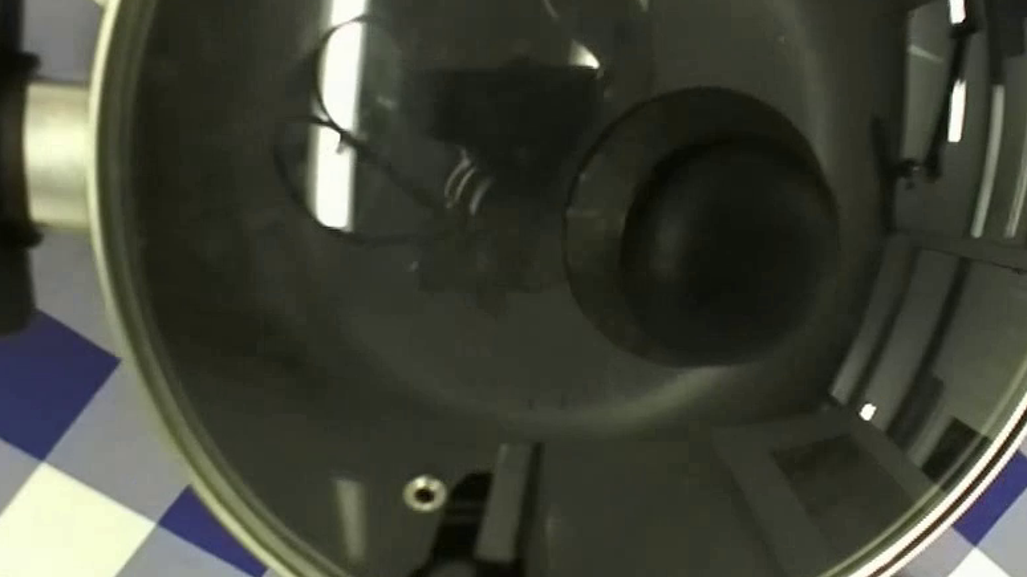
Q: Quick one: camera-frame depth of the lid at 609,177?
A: Looks like 19.2 cm.
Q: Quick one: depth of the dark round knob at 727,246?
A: Looks like 18.6 cm.
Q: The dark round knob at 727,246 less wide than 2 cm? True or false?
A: False
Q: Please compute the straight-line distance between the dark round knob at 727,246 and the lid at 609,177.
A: Close to 2.8 cm.
